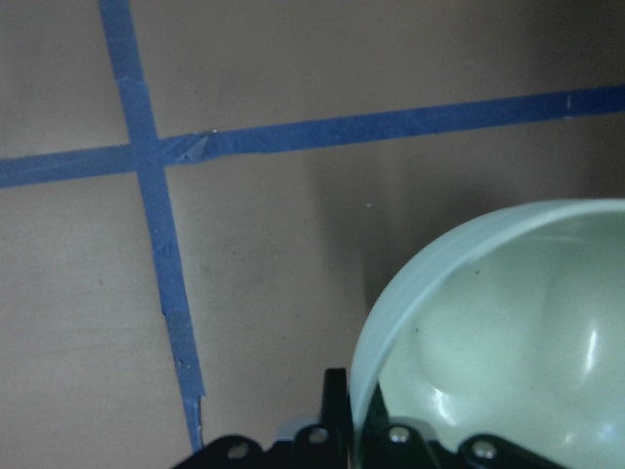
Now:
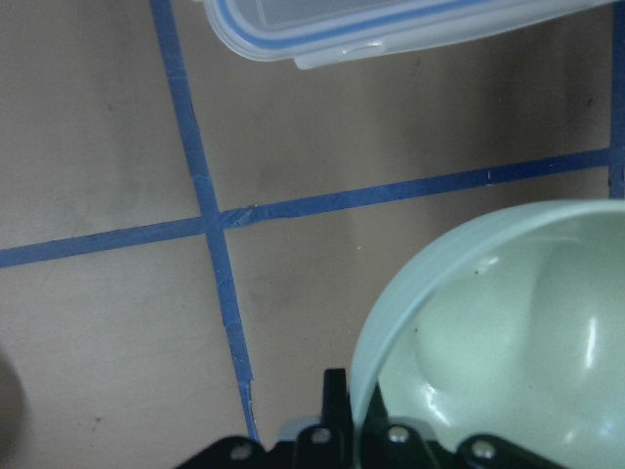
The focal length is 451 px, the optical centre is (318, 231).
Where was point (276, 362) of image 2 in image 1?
[241, 371]
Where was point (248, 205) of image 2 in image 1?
[203, 130]
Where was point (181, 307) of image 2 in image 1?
[99, 283]
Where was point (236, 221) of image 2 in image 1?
[184, 154]
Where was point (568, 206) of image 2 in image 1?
moved
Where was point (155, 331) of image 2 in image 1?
[62, 318]
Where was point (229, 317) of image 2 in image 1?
[171, 301]
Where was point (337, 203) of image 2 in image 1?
[338, 134]
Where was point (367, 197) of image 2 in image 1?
[384, 128]
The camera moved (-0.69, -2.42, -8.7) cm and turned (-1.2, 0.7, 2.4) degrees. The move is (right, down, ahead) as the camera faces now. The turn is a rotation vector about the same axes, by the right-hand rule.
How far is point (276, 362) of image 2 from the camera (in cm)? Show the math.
Match in image 1: (241, 371)
Lens distortion: small
Corrected for the turn = (241, 371) rotated by (1.2, -0.7, -2.4) degrees = (242, 364)
Parallax in x = 242 - 276 = -34 px
Pixels from centre = 242 - 318 = -76 px
Depth = (focal length * move right - pixels from centre * move ahead) / parallax = (451 * (-0.69) - (-76) * (-8.7)) / (-34) = (-311.19 - 661.2) / (-34) = -972.39 / (-34) = 28.6 cm
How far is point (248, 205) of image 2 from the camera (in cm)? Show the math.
Match in image 1: (203, 130)
Lens distortion: small
Corrected for the turn = (203, 130) rotated by (1.2, -0.7, -2.4) degrees = (192, 125)
Parallax in y = 125 - 205 = -80 px
Pixels from centre = 125 - 231 = -106 px
Depth = (focal length * move down - pixels from centre * move ahead) / parallax = (451 * (-2.42) - (-106) * (-8.7)) / (-80) = (-1091.42 - 922.2) / (-80) = -2013.62 / (-80) = 25.2 cm
